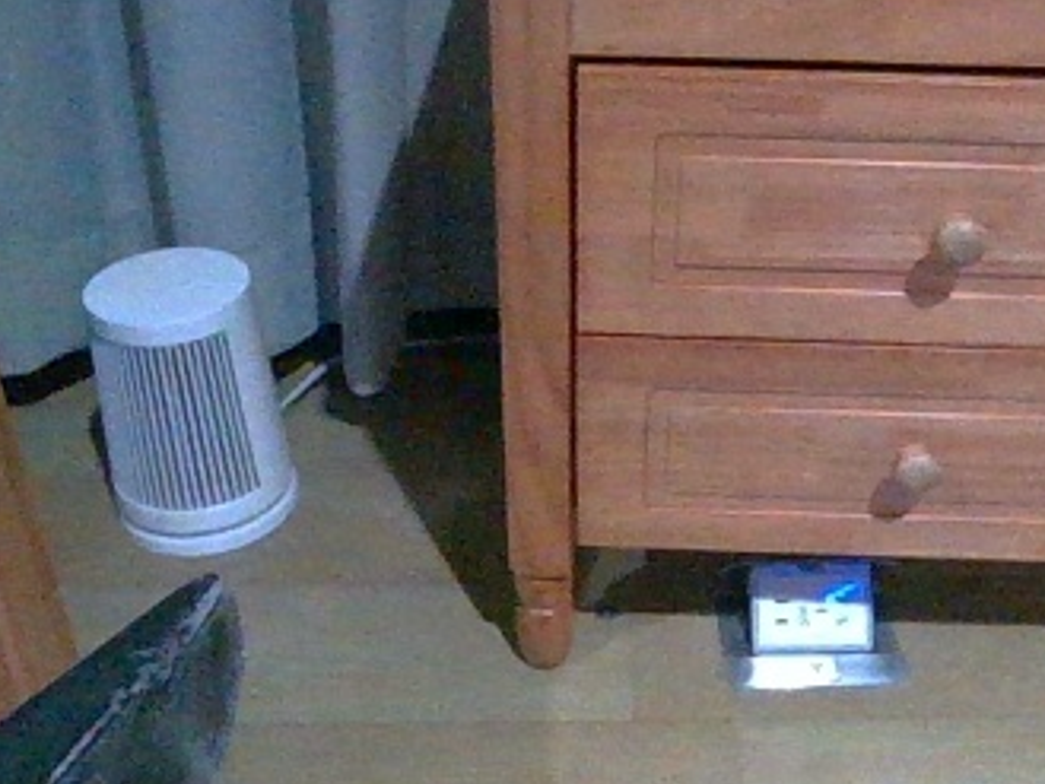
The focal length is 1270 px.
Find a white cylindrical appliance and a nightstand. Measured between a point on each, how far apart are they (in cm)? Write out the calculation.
White cylindrical appliance: at (192, 398), depth ≈ 85.5 cm
Nightstand: at (979, 223), depth ≈ 61.9 cm
Offset across the image ≈ 47.5 cm
Depth offset = 85.5 − 61.9 = 23.6 cm
Total distance = √(offset across the image² + depth offset²) = √(47.5² + 23.6²) = 53.0 cm
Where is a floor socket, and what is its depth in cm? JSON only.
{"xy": [811, 617], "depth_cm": 79.3}
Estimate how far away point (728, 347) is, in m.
0.66
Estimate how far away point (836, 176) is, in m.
0.61
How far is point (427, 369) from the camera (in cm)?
111.8
